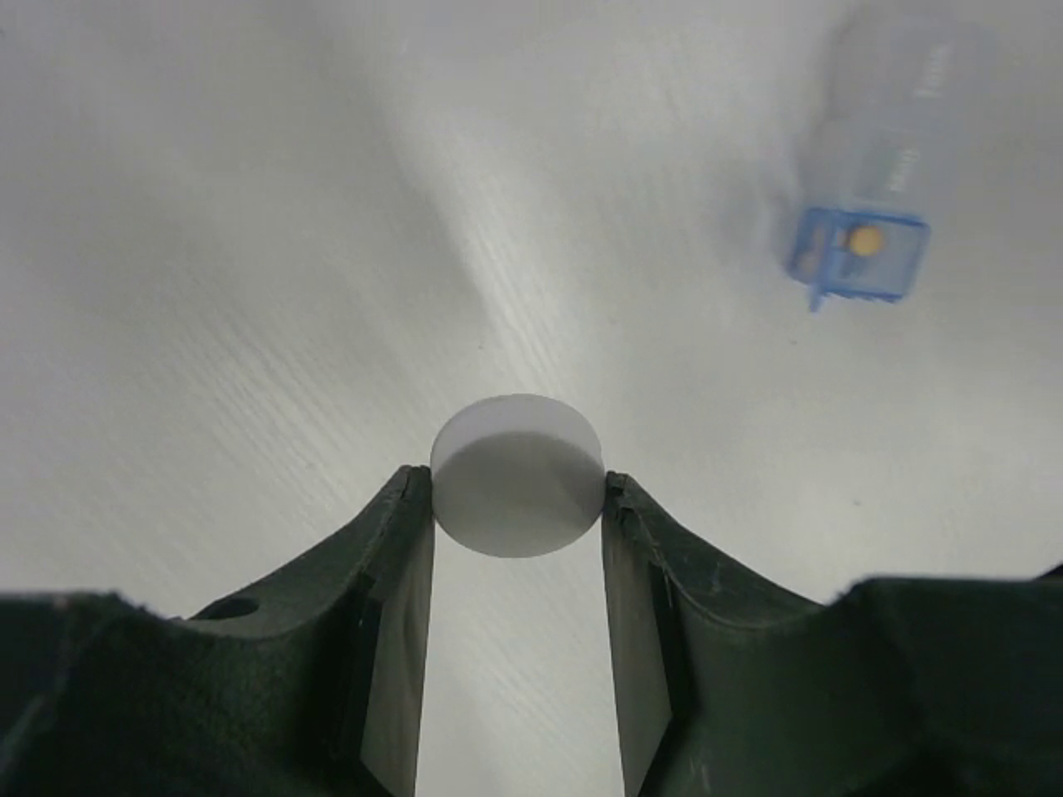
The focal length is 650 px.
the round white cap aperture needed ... 1.4 inches
